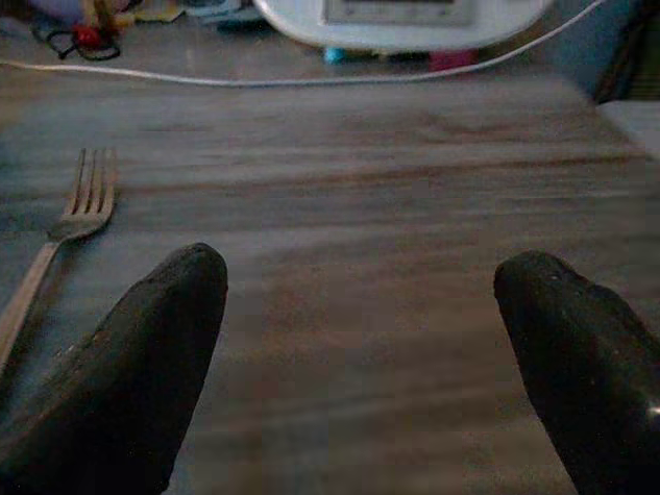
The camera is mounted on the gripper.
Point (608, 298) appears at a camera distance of 0.07 m.
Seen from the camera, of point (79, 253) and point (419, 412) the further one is point (79, 253).
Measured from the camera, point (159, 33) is 0.44 m away.
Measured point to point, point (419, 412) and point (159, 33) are 0.47 m apart.
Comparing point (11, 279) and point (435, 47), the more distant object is point (435, 47).
